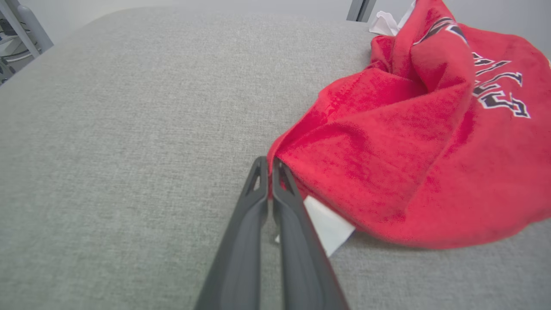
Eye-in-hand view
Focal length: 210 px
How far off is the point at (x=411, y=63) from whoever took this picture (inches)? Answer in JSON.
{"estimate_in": 7.2}

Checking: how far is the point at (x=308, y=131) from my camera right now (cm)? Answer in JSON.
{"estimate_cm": 14.4}

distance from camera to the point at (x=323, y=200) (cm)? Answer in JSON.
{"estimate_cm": 12.2}

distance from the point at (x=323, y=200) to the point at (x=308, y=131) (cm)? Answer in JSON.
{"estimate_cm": 4.8}

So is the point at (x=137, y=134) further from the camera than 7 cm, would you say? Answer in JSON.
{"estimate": true}

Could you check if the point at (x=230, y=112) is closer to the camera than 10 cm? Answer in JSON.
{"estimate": false}

